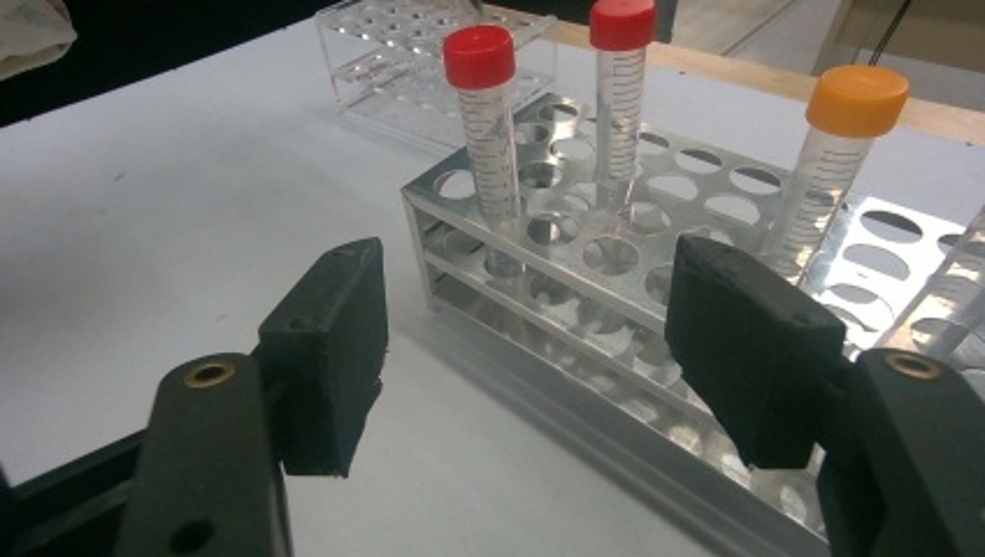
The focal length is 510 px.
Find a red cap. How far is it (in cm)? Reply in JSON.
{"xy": [479, 63], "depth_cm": 14.5}
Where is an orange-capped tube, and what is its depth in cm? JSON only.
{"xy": [860, 96], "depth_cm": 12.7}
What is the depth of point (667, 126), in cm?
37.0
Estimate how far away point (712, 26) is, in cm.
231.4
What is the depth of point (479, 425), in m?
0.209
